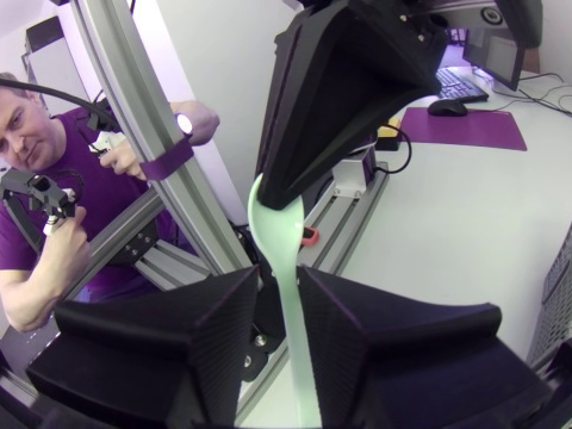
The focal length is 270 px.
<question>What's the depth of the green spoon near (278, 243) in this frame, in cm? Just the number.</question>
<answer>10.7</answer>
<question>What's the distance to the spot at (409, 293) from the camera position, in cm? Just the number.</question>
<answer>31.0</answer>
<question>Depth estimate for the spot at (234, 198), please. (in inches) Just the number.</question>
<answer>62.1</answer>
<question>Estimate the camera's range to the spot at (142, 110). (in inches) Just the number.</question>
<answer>5.7</answer>
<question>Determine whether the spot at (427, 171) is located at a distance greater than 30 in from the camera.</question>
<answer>no</answer>
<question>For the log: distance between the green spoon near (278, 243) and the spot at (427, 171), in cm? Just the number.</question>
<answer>48.6</answer>
